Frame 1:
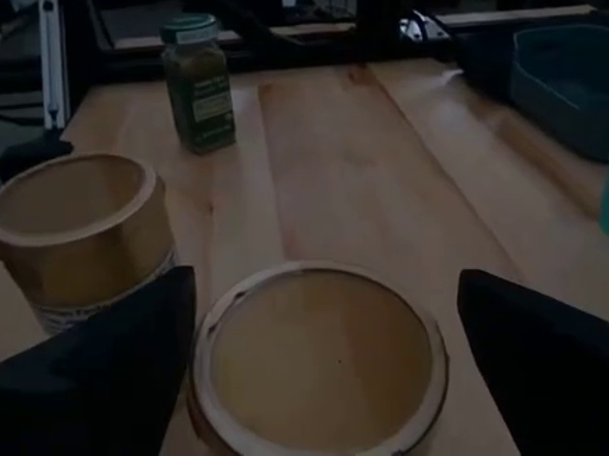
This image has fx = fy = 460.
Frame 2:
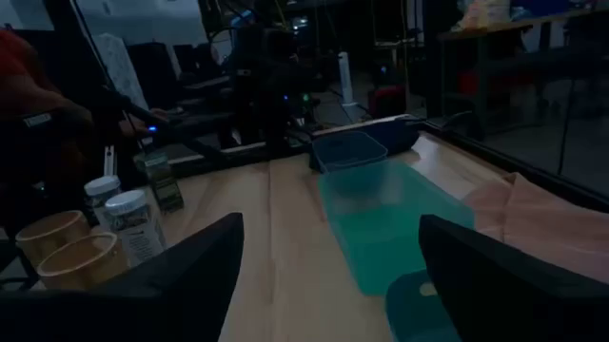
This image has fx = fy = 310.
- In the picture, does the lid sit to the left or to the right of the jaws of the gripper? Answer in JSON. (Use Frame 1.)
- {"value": "left"}
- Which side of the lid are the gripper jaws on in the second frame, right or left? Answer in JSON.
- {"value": "right"}
